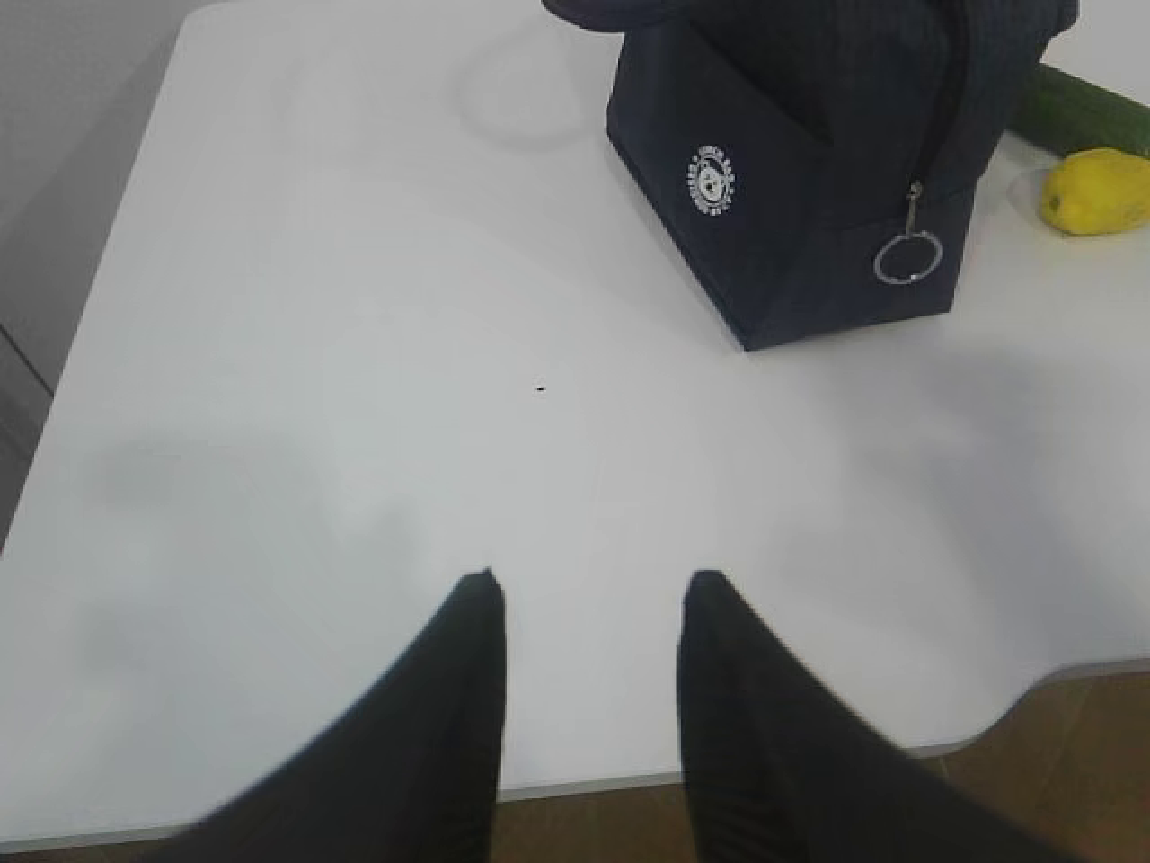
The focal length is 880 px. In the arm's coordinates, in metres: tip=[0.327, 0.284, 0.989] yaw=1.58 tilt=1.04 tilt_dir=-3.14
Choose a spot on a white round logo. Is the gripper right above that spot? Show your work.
White round logo: at (714, 180)
Where the gripper would land: below the picture
Error right in the picture ≈ 0.068 m
Error up in the picture ≈ 0.320 m
Picture right, in the arm's axes = (cos(yaw), sin(yaw)) = (cos(1.58), sin(1.58)) = (-0.009, 1.000)
Picture up, in the arm's axes = (-sin(yaw), cos(yaw)) = (-1.000, -0.009)
Move = error right * picture right + error up * picture up = 0.068 * (-0.009, 1.000) + 0.320 * (-1.000, -0.009) = (-0.321, 0.065) m
New position = tip + move = (0.327, 0.284) + (-0.321, 0.065) = (0.006, 0.349) m
Length of the move = sqrt((-0.321)^2 + 0.065^2) = 0.328 m
Lined up (within 0.02 m)? 0.328 >= 0.02, so no
